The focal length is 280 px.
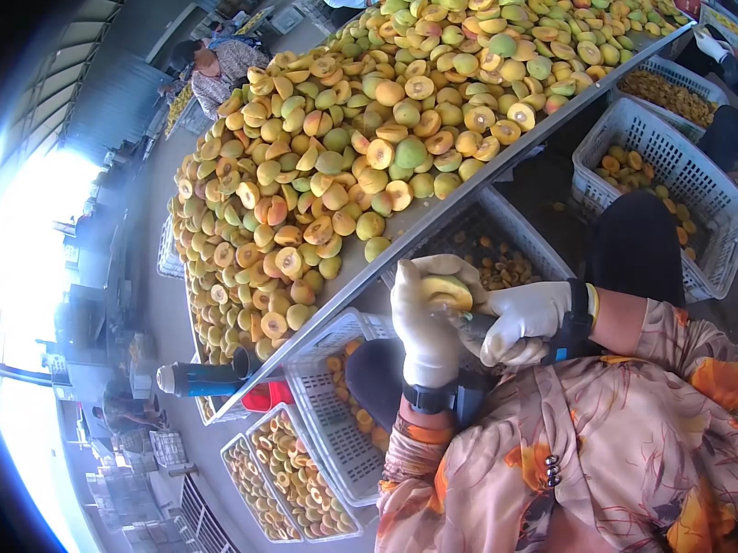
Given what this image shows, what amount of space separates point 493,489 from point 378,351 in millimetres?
299

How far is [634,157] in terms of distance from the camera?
1.806 ft

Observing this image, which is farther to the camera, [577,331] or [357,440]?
[357,440]

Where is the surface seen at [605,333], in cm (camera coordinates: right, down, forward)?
(25.3, 6.2, 22.4)

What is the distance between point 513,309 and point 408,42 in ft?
2.159

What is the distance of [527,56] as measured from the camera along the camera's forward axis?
388mm

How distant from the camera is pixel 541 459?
173 mm

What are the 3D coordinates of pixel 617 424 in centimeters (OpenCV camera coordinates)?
(18.9, 11.7, 13.4)

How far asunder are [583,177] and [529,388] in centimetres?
55.5

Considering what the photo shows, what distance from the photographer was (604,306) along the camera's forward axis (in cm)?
22.4

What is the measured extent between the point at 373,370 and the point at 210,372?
0.532 m

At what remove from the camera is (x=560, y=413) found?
0.660 ft

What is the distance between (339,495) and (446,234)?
36.88 inches

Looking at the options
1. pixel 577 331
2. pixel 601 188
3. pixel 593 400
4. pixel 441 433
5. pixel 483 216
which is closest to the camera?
pixel 593 400

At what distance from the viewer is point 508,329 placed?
9.69 inches

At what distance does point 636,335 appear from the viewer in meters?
0.194

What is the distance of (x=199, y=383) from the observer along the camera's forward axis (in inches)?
25.50

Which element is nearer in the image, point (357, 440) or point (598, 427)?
point (598, 427)

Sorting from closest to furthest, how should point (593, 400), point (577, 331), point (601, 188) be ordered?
1. point (593, 400)
2. point (577, 331)
3. point (601, 188)

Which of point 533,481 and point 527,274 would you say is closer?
point 533,481

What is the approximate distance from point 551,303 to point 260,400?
3.780ft

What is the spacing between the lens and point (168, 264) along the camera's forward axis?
1198 mm

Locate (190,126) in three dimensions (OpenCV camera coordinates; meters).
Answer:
(-2.484, -1.981, 2.864)
